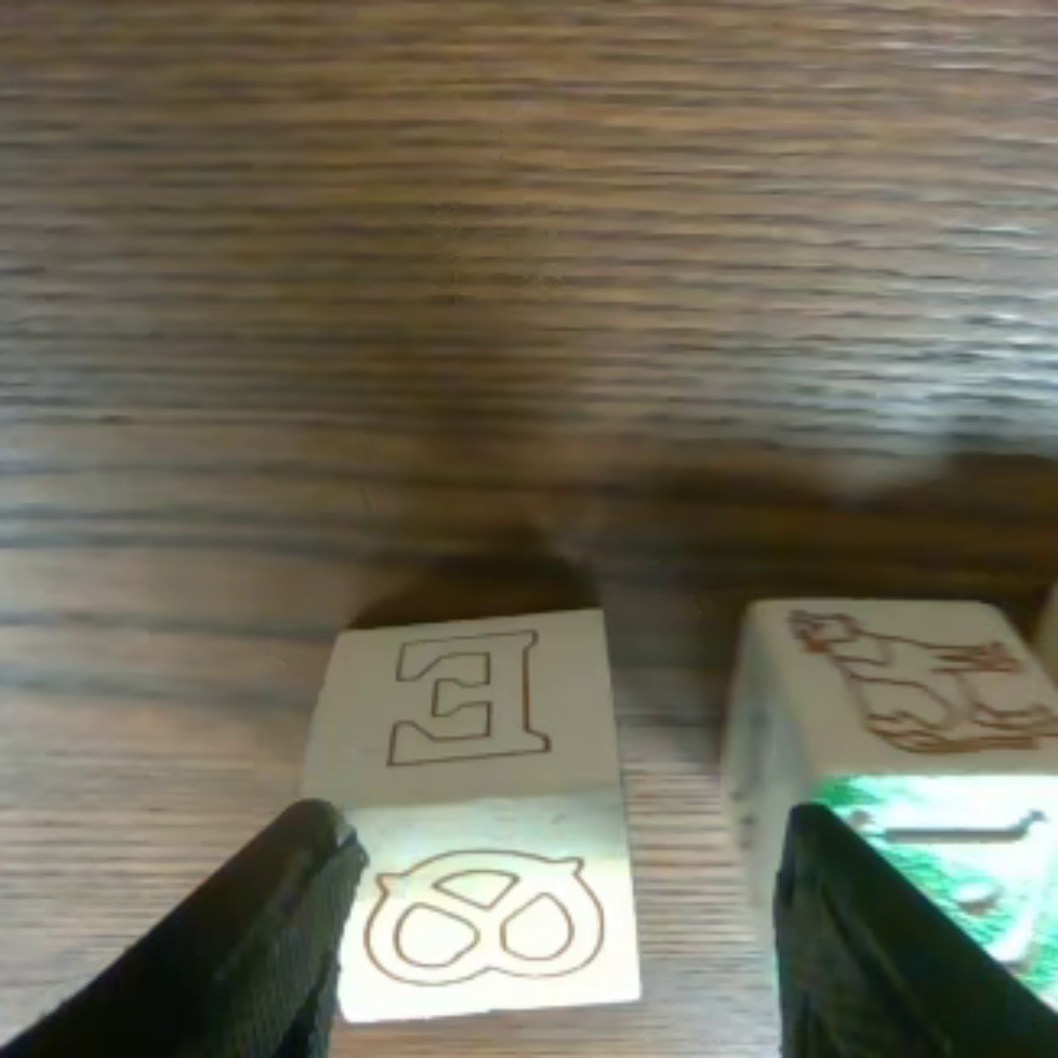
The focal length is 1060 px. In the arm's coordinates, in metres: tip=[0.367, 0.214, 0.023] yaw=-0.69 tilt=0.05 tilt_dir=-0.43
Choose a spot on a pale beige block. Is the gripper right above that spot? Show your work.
Pale beige block: pixel (459, 751)
Spot straight below the gripper: (553, 856)
Gap right in the image ≈ -0.009 m
Gap up in the image ≈ 0.007 m
Image right, in the arm's axes = (cos(yaw), sin(yaw)) = (cos(-0.69), sin(-0.69)) = (0.771, -0.637)
Image up, in the arm's axes = (-sin(yaw), cos(yaw)) = (0.637, 0.771)
Move = gap right × image right + gap up × image up = -0.009 × (0.771, -0.637) + 0.007 × (0.637, 0.771) = (-0.002, 0.011) m
Target = tip + move = (0.367, 0.214) + (-0.002, 0.011) = (0.365, 0.225) m
Distance to move = √((-0.002)² + 0.011²) = 0.011 m
Lined up (within 0.02 m)? 0.011 < 0.02, so yes
